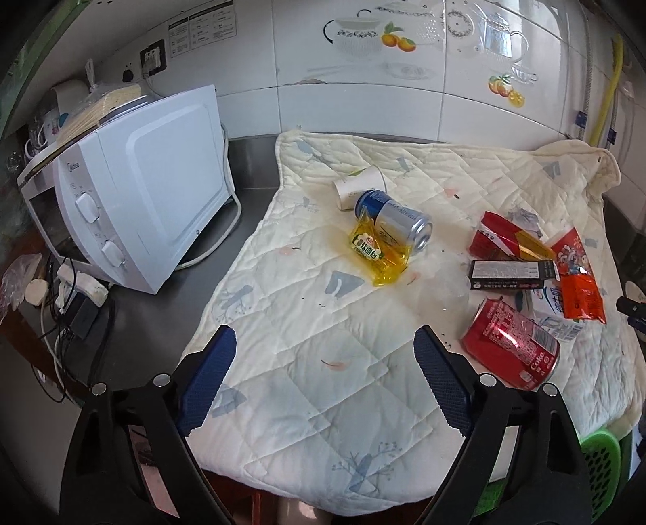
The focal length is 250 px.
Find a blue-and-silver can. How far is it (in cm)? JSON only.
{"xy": [394, 220], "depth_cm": 32.3}
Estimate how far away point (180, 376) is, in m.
0.069
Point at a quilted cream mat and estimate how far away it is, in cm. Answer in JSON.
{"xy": [307, 364], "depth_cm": 23.6}
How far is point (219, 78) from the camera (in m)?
0.383
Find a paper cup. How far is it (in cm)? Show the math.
Position in the image: (359, 187)
Edge pixels: (338, 197), (384, 178)
Span in the image = sqrt((384 - 338)^2 + (197 - 178)^2) = 50 px
Actual span: about 8.4 cm
Distance from the camera = focal length * actual span / span in the image = 250 * 8.4 / 50 = 42.0 cm
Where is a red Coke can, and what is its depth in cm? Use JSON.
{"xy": [511, 343], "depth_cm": 17.5}
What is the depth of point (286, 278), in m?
0.321
